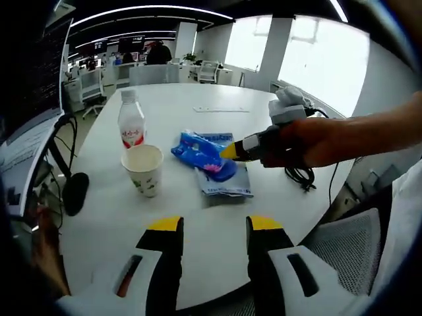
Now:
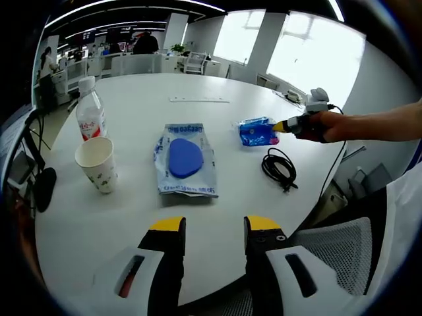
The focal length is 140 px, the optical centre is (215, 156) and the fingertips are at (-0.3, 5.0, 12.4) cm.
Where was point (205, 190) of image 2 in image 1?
[242, 191]
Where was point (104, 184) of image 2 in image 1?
[150, 188]
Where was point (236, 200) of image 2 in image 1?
[266, 199]
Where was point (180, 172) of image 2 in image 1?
[220, 176]
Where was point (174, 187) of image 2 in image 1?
[217, 189]
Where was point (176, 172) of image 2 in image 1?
[216, 176]
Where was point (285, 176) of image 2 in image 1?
[305, 177]
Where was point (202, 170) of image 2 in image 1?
[237, 174]
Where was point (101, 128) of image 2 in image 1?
[144, 136]
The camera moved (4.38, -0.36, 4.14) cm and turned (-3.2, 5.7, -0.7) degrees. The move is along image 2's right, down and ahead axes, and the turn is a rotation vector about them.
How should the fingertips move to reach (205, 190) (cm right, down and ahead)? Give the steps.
In image 1: (242, 191)
Lens distortion: too large to triangulate
Estimated depth ≈ 23.5 cm
Right of the camera ≈ -1.8 cm
Down from the camera ≈ 5.8 cm
From the fingertips = (right, down, depth) - fingertips = (-1.8, 5.8, 23.5) - (-0.3, 5.0, 12.4) = (-1.5, 0.8, 11.1) cm
Between the fingers? no
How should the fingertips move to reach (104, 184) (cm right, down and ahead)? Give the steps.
In image 1: (150, 188)
Lens distortion: too large to triangulate
Estimated depth ≈ 16.5 cm
Right of the camera ≈ -17.5 cm
Down from the camera ≈ 4.4 cm
From the fingertips = (right, down, depth) - fingertips = (-17.5, 4.4, 16.5) - (-0.3, 5.0, 12.4) = (-17.2, -0.6, 4.1) cm
Between the fingers? no
